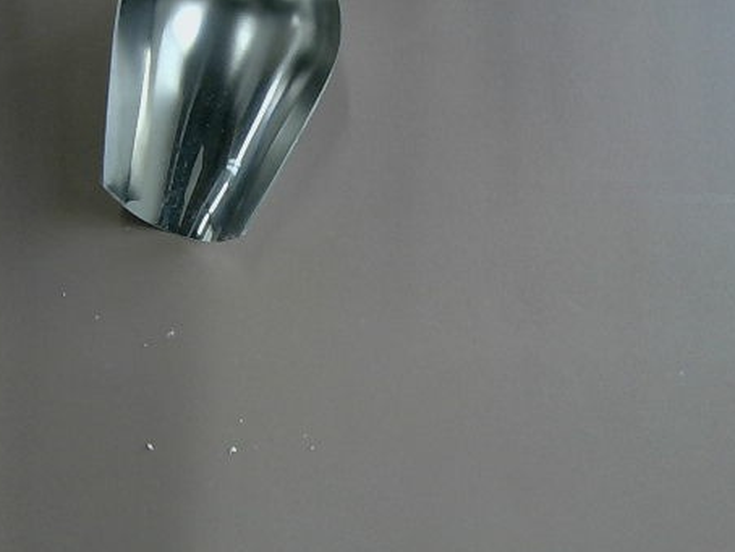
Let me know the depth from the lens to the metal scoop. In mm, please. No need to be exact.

approximately 325 mm

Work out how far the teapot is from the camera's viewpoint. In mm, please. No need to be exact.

can't see any teapot

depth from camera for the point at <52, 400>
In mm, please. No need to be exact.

approximately 361 mm

